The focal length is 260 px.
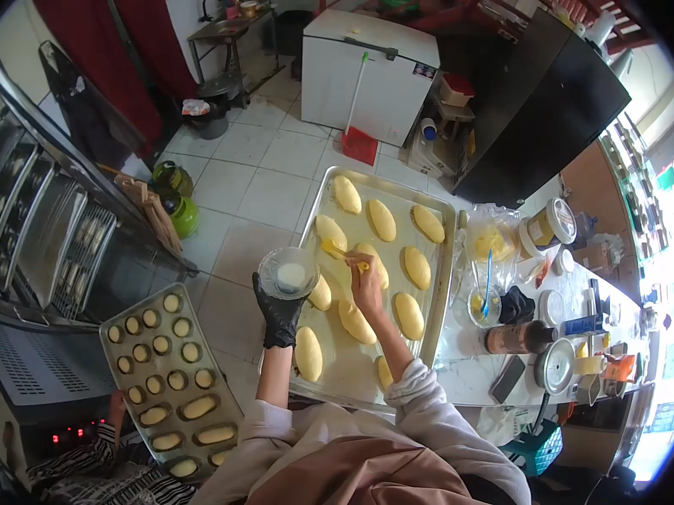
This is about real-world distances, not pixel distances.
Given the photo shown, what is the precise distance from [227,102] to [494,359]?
2.036 metres

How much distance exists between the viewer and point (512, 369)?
1.257m

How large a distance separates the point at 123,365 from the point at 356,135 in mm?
1848

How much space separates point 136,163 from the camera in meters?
1.200

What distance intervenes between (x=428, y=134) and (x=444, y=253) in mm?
1235

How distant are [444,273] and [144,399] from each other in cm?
95.1

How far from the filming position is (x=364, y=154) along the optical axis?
1738mm

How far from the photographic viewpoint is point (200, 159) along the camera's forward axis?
1549mm

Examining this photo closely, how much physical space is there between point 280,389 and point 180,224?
1204mm

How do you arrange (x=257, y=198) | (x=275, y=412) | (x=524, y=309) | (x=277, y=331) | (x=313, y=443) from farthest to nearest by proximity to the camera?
(x=257, y=198) → (x=524, y=309) → (x=277, y=331) → (x=275, y=412) → (x=313, y=443)

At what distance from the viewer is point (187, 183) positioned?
135.5 centimetres

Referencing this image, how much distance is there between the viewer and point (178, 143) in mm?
1539

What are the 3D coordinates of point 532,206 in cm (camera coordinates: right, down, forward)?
(171.8, -41.0, 177.5)

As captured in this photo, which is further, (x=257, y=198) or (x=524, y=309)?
(x=257, y=198)

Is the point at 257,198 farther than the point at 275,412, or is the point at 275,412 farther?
the point at 257,198

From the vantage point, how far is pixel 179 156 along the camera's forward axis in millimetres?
1535

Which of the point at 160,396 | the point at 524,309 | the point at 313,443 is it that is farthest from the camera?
the point at 524,309

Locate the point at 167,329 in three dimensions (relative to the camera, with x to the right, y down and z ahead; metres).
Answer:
(-0.490, 0.224, 0.614)

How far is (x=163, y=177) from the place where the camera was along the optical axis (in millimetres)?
1324

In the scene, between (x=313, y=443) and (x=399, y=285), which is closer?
(x=313, y=443)

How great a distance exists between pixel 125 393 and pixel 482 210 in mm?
1256

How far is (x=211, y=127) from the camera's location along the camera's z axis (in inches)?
63.31

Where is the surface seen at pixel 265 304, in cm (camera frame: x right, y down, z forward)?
(-13.3, 9.8, 47.0)
